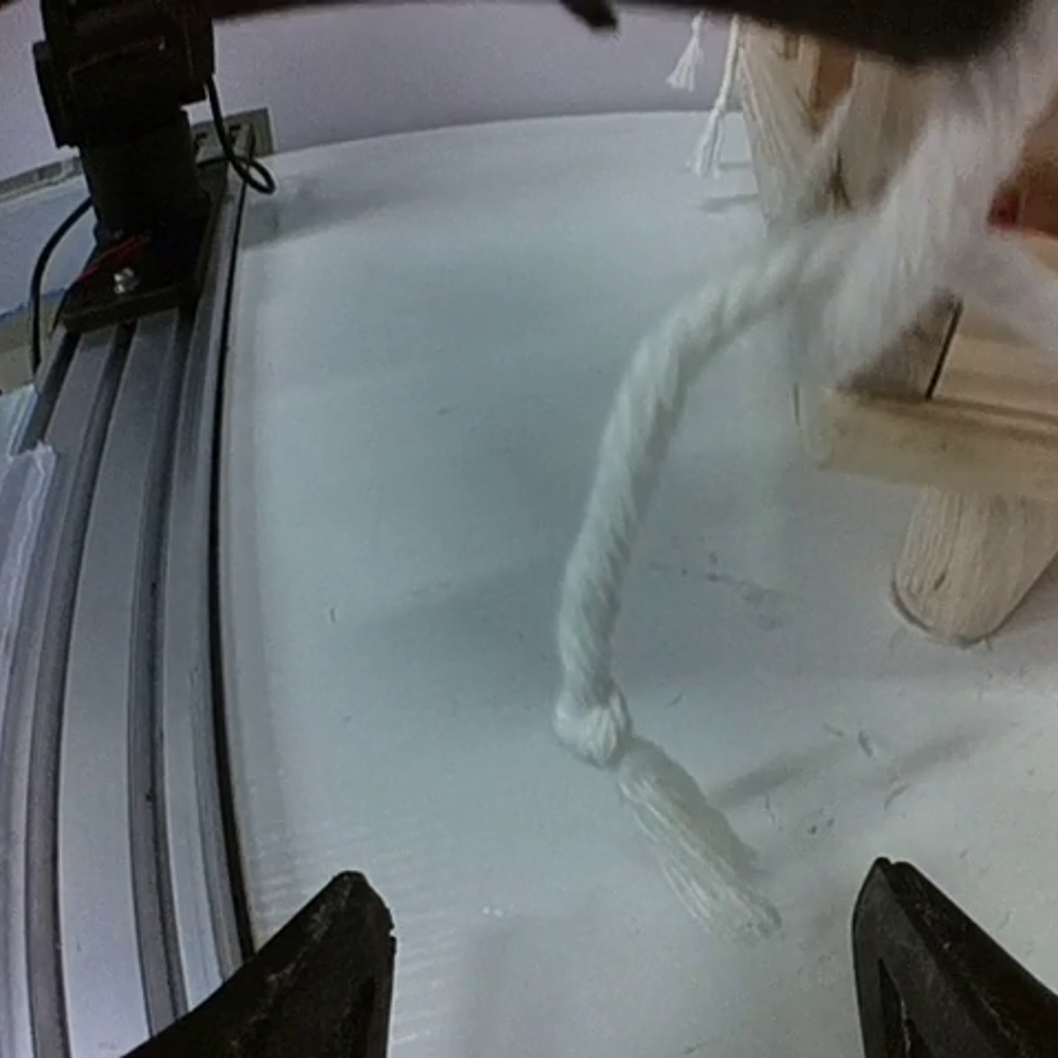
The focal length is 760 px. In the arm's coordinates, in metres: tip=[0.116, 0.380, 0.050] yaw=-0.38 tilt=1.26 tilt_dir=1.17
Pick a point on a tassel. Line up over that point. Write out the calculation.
Tassel: pixel (682, 847)
Where the gripper would land: (609, 990)
Gap right in the picture ≈ 0.016 m
Gap up in the picture ≈ 0.032 m
Picture right, in the arm's axes = (cos(yaw), sin(yaw)) = (cos(-0.38), sin(-0.38)) = (0.929, -0.371)
Picture up, in the arm's axes = (-sin(yaw), cos(yaw)) = (0.371, 0.929)
Move = gap right × picture right + gap up × picture up = 0.016 × (0.929, -0.371) + 0.032 × (0.371, 0.929) = (0.027, 0.024) m
New position = tip + move = (0.116, 0.380) + (0.027, 0.024) = (0.143, 0.404) m
Length of the move = √(0.027² + 0.024²) = 0.036 m
Lined up to begin with (within 0.02 m)? 0.036 ≥ 0.02, so no
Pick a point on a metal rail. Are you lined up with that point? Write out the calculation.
Metal rail: pixel (87, 554)
Where the gripper would land: (609, 990)
Gap right in the picture ≈ -0.161 m
Gap up in the picture ≈ 0.103 m
Picture right, in the arm's axes = (cos(yaw), sin(yaw)) = (cos(-0.38), sin(-0.38)) = (0.929, -0.371)
Picture up, in the arm's axes = (-sin(yaw), cos(yaw)) = (0.371, 0.929)
Move = gap right × picture right + gap up × picture up = -0.161 × (0.929, -0.371) + 0.103 × (0.371, 0.929) = (-0.111, 0.155) m
New position = tip + move = (0.116, 0.380) + (-0.111, 0.155) = (0.005, 0.535) m
Length of the move = √((-0.111)² + 0.155²) = 0.191 m
Lined up (within 0.02 m)? 0.191 ≥ 0.02, so no
